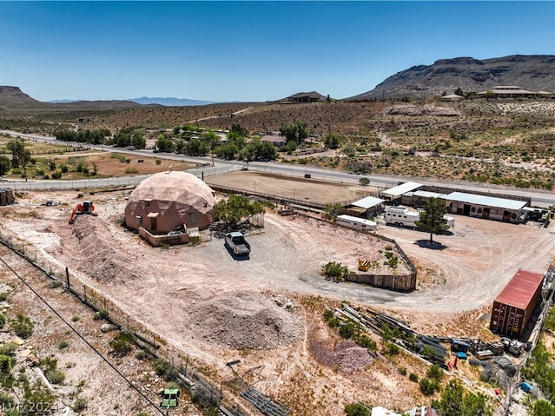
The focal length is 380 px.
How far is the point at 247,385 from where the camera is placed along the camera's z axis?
1639cm

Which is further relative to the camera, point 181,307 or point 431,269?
point 431,269

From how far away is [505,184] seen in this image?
55727mm

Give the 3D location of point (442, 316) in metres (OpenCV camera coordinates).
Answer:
(9.97, 6.56, 22.93)

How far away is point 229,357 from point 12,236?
2569 cm

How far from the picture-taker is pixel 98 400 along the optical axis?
15147mm

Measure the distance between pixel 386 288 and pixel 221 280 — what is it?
11.5m

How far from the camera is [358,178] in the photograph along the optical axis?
6298cm

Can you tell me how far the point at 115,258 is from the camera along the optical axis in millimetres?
27923

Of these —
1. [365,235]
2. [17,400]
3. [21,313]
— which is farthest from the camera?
[365,235]

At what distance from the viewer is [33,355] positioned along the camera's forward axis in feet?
57.4

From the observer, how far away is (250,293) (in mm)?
22888

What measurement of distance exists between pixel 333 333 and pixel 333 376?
10.8 ft

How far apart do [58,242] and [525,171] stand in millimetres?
69255

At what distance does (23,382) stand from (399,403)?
614 inches

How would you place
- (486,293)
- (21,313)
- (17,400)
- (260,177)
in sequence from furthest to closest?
1. (260,177)
2. (486,293)
3. (21,313)
4. (17,400)

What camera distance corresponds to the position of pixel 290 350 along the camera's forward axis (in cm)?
1884

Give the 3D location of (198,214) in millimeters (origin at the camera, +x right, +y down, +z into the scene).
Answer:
(-7658, 593, 36741)

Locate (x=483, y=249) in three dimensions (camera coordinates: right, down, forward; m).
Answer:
(18.53, 3.76, 34.18)

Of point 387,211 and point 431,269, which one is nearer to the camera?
point 431,269

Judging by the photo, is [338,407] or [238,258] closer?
[338,407]

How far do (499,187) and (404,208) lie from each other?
2290 centimetres

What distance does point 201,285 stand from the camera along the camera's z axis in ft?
83.3
